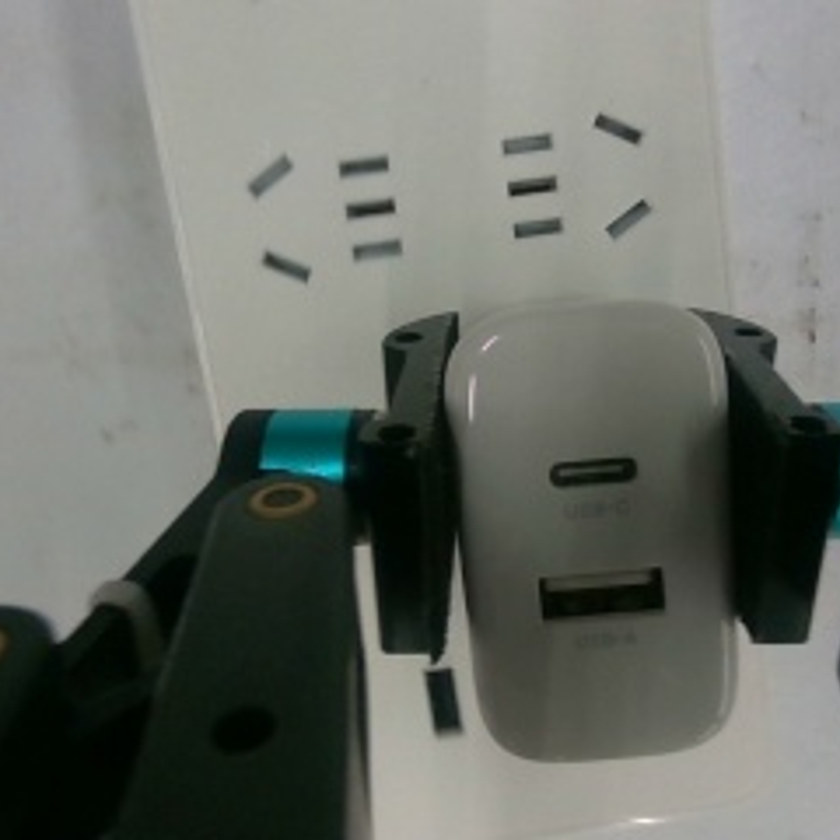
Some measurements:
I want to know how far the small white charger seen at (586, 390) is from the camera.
Roughly 9.1cm
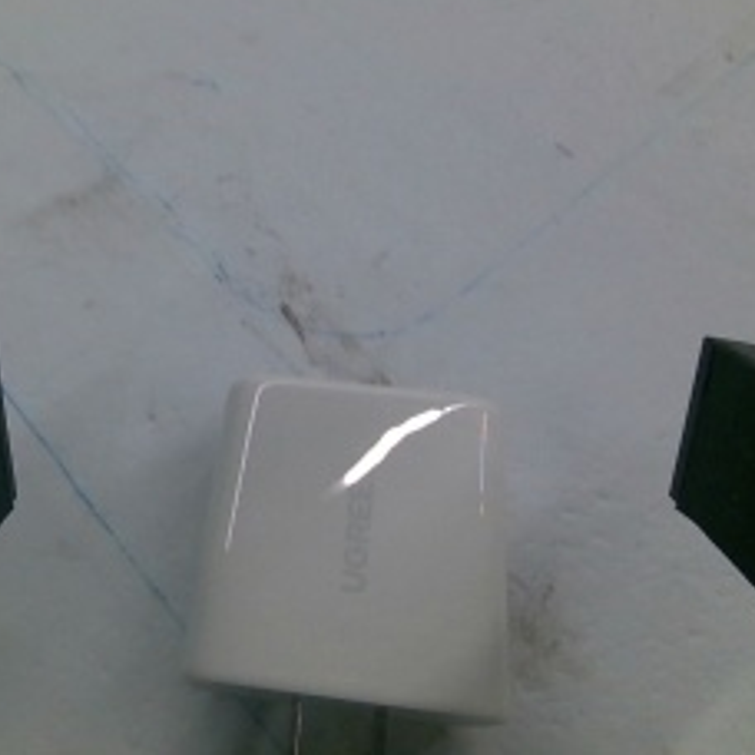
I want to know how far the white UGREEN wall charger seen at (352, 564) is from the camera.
Roughly 10.6cm
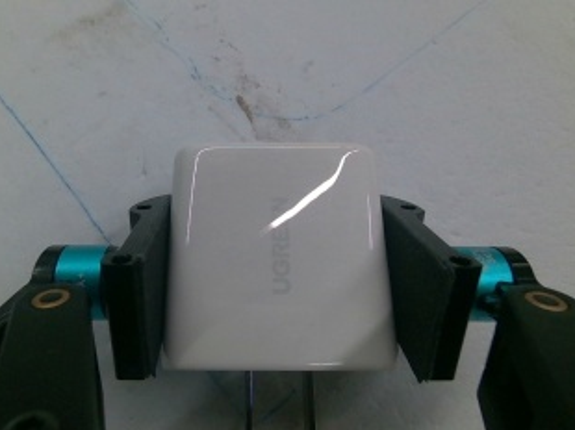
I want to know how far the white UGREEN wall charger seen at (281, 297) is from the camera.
Roughly 8.0cm
